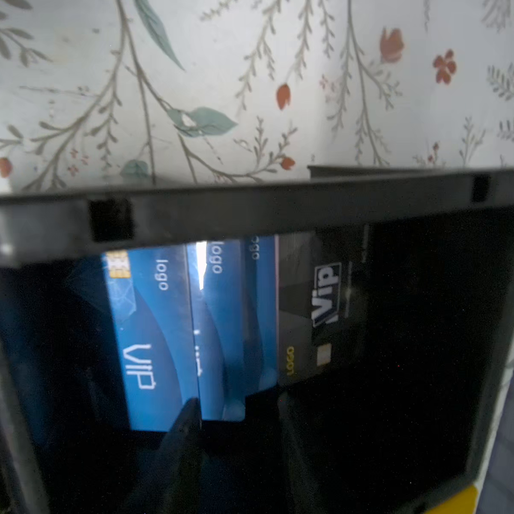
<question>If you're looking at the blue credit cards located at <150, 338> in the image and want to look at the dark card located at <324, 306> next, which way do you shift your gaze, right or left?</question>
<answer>right</answer>
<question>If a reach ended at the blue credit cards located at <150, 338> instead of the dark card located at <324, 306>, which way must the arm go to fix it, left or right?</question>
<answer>right</answer>
